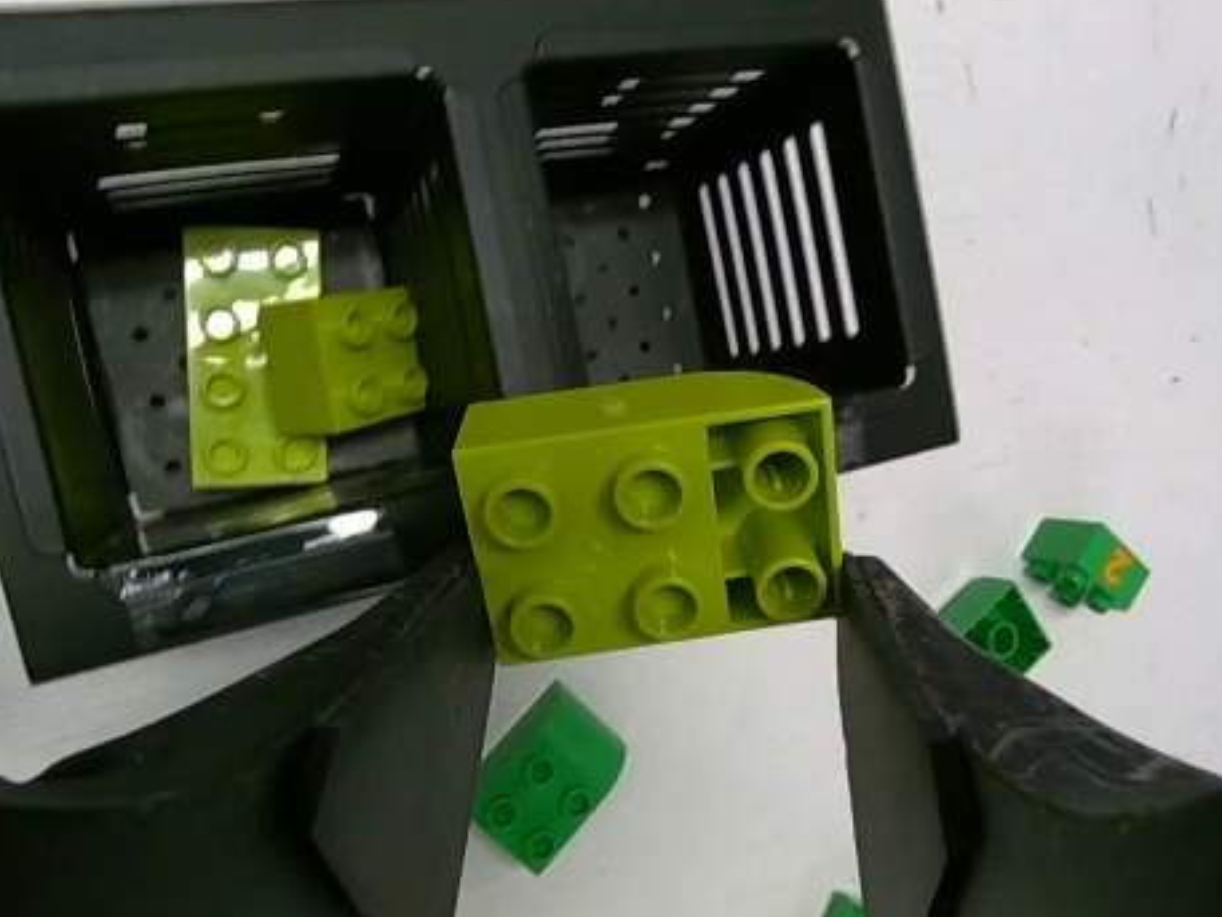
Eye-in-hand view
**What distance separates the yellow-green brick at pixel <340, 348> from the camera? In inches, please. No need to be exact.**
Around 10 inches.

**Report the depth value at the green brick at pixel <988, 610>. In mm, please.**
Around 378 millimeters.

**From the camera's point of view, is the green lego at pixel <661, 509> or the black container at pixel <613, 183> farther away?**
The black container.

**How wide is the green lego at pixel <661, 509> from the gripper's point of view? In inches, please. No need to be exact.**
Around 2 inches.

